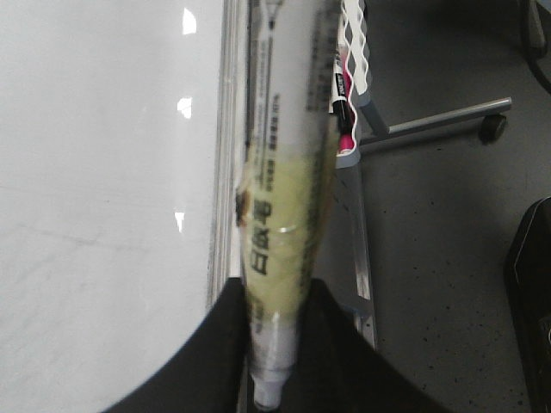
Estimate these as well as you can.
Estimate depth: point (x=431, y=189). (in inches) Around 41.5in.
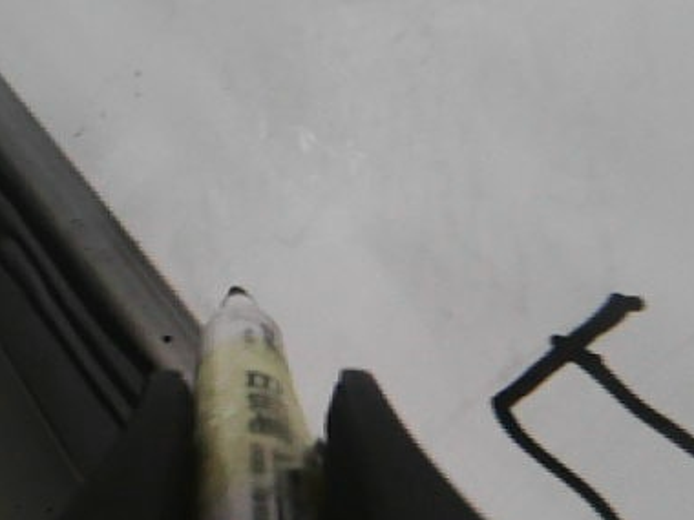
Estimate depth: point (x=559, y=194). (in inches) Around 9.4in.
